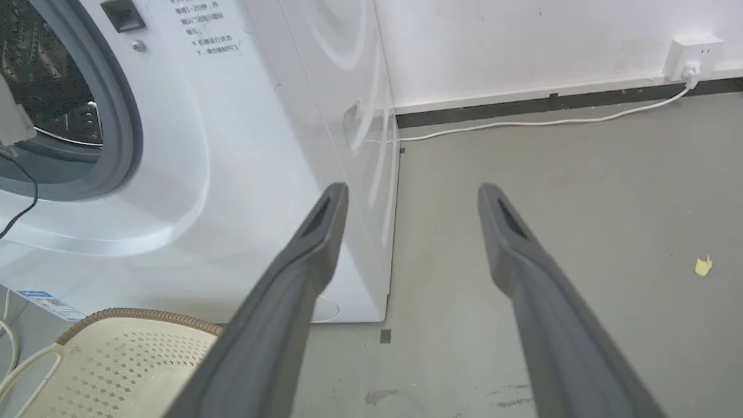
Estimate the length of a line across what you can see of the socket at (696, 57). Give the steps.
True size ≈ 11.1 cm
Endpoints: (666, 57), (720, 57)
Size in the image = 720 - 666 = 54 px
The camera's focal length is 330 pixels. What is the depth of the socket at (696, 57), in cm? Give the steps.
Depth = focal length · true size / size in the image = 330 · 11.1 / 54 = 67.8 cm
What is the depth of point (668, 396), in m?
0.388
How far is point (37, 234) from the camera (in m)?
0.402
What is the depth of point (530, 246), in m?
0.086
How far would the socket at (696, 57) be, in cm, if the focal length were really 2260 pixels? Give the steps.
Depth = focal length · true size / size in the image = 2260 · 11.1 / 54 = 464.6 cm
